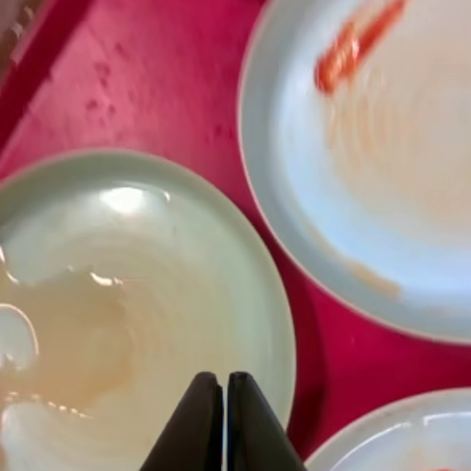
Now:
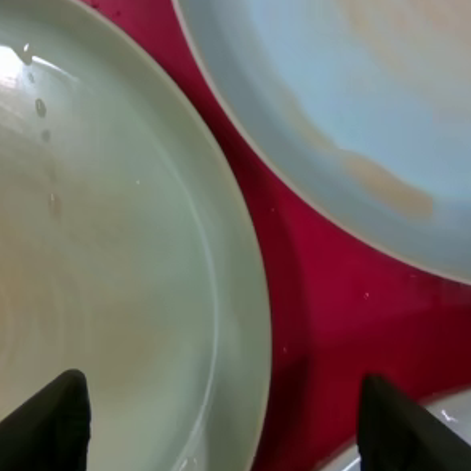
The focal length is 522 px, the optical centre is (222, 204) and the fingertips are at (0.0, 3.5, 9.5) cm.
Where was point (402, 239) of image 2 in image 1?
[377, 309]
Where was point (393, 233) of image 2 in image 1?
[371, 305]
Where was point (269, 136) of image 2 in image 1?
[298, 248]
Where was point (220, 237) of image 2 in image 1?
[268, 303]
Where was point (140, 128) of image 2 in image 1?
[228, 243]
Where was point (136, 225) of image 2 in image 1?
[224, 296]
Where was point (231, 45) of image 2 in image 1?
[279, 199]
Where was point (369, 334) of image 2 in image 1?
[362, 370]
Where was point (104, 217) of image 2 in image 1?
[207, 291]
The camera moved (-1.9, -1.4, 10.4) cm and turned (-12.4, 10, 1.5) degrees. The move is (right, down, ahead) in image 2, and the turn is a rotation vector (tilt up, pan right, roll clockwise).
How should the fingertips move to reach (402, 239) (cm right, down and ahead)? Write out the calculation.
Match in image 1: (377, 309)
Lens distortion: small
Without the rotation = (377, 309) rotated by (12.4, -10, -1.5) degrees = (281, 190)
Shift in x = 281 − 402 = -121 px
Pixels from centre = 281 − 222 = 59 px
Depth = (focal length × move right − pixels from centre × move ahead) / shift = (522 × (-1.9) − 59 × 10.4) / (-121) = (-991.8 − 613.6) / (-121) = -1605.4 / (-121) = 13.3 cm
Right of the camera = (x − centre x) × depth / focal length = (402 − 222) × 13.3 / 522 = 4.6 cm
Down from the camera = (y − centre y) × depth / focal length = (239 − 204) × 13.3 / 522 = 0.9 cm
From the fingertips = (right, down, depth) − fingertips = (4.6, 0.9, 13.3) − (0.0, 3.5, 9.5) = (4.6, -2.6, 3.8) cm
Would closing now pinch that exact spot? no
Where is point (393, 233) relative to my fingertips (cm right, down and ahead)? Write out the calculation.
Match in image 1: (371, 305)
Lens distortion: small
Without the rotation = (371, 305) rotated by (12.4, -10, -1.5) degrees = (275, 187)
Shift in x = 275 − 393 = -118 px
Pixels from centre = 275 − 222 = 53 px
Depth = (focal length × move right − pixels from centre × move ahead) / shift = (522 × (-1.9) − 53 × 10.4) / (-118) = (-991.8 − 551.2) / (-118) = -1543 / (-118) = 13.1 cm
Right of the camera = (x − centre x) × depth / focal length = (393 − 222) × 13.1 / 522 = 4.3 cm
Down from the camera = (y − centre y) × depth / focal length = (233 − 204) × 13.1 / 522 = 0.7 cm
From the fingertips = (right, down, depth) − fingertips = (4.3, 0.7, 13.1) − (0.0, 3.5, 9.5) = (4.3, -2.8, 3.6) cm
Would closing now pinch that exact spot? no
